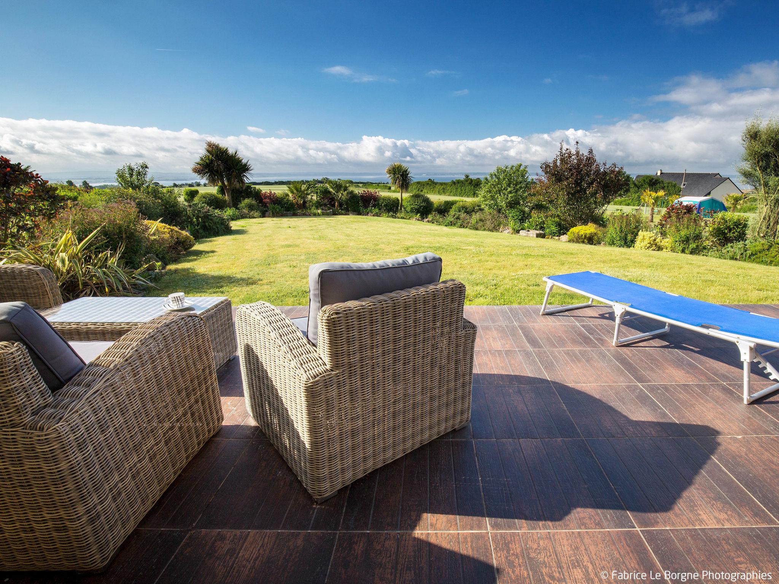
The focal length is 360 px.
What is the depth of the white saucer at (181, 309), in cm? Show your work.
Opposite edges: (162, 307), (194, 307)
Real size ≈ 21.9 cm
Apparent size = 194 - 162 = 32 px
Depth = focal length × real size / apparent size = 360 × 21.9 / 32 = 246.4 cm
